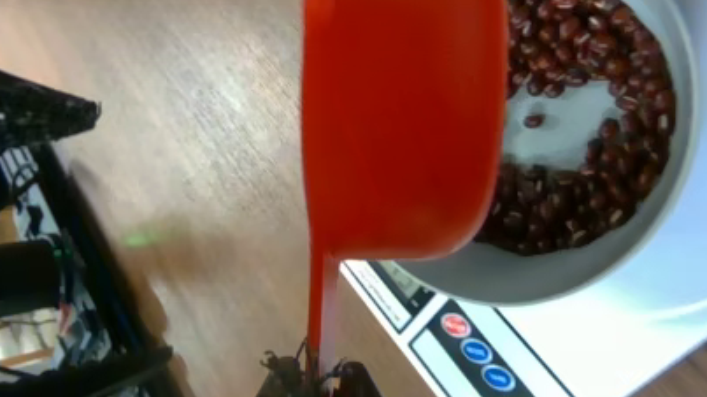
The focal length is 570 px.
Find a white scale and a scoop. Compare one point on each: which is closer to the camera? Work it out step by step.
White scale: pixel (528, 368), depth ≈ 23.9 cm
Scoop: pixel (402, 86), depth ≈ 8.3 cm
Compare the depths: 8.3 < 23.9
Closer: scoop
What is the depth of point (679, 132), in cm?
16.9
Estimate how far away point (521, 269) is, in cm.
19.4
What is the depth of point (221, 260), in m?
0.41
